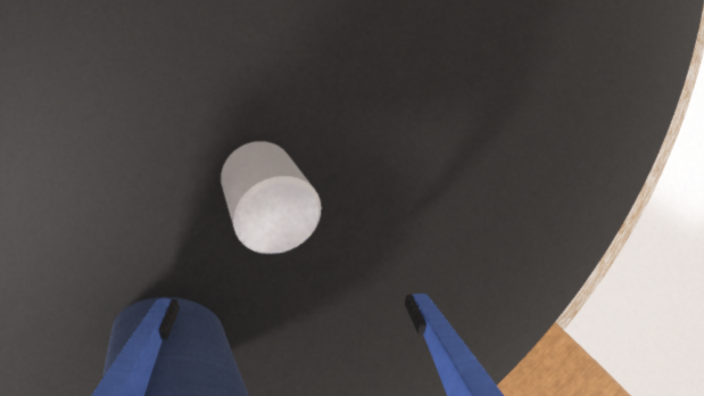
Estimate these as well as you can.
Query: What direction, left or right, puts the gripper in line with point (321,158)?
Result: right
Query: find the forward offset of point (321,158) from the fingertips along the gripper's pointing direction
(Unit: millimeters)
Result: approx. 21 millimeters
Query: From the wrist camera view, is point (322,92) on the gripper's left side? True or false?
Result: false
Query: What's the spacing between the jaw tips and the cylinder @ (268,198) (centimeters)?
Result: approx. 5.0 centimeters
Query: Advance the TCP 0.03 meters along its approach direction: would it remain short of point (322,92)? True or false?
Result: false
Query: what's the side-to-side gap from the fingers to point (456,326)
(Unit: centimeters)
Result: 11.5 centimeters to the right
